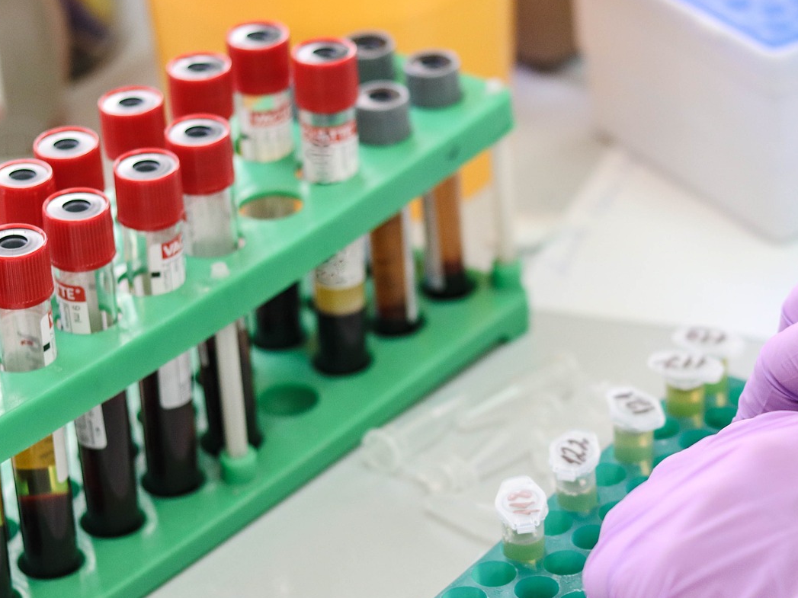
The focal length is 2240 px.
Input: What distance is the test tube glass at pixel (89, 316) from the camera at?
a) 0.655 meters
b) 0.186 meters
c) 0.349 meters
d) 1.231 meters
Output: a) 0.655 meters
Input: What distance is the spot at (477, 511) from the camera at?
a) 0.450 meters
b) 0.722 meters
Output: b) 0.722 meters
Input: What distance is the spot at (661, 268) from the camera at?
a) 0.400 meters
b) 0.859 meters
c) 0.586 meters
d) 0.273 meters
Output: b) 0.859 meters
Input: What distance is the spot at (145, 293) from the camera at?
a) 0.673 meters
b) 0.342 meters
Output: a) 0.673 meters
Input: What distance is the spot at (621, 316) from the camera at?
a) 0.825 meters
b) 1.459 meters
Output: a) 0.825 meters
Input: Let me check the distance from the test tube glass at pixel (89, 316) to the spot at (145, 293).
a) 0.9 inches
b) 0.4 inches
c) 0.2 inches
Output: a) 0.9 inches
